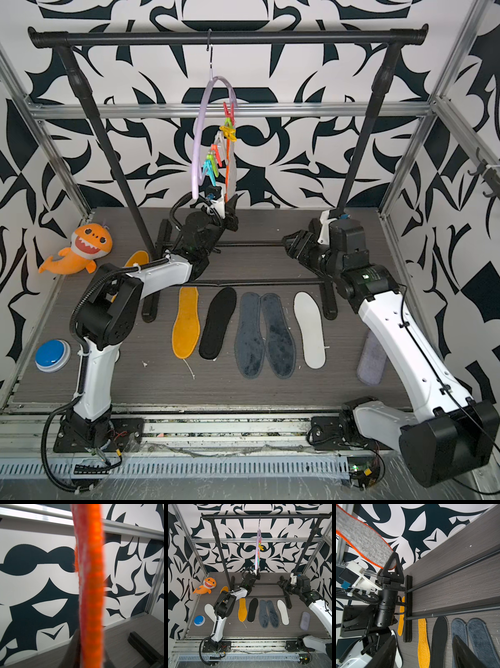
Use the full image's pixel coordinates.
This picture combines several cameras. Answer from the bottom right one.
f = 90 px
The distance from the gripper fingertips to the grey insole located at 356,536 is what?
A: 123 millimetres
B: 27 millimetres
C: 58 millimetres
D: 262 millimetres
D
